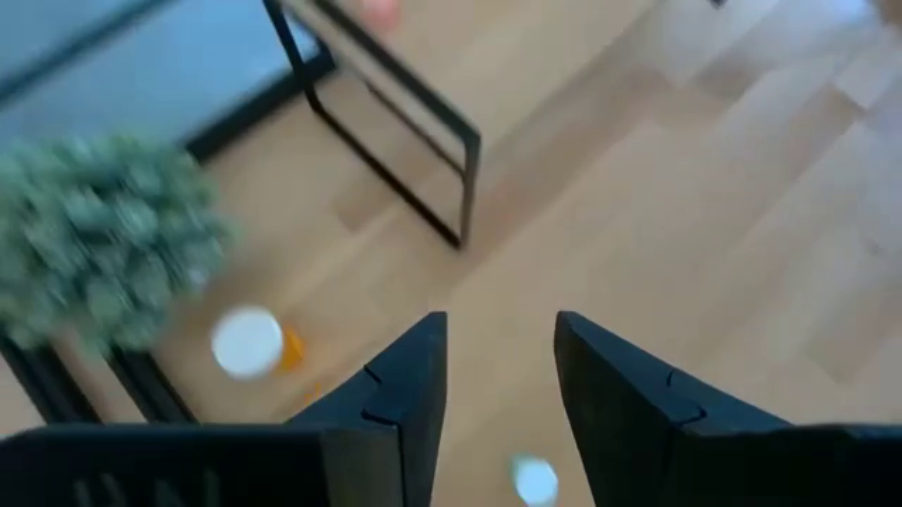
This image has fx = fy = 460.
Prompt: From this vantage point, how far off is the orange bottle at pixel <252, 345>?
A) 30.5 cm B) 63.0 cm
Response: A)

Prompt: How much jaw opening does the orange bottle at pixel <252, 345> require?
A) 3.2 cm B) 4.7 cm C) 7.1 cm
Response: B)

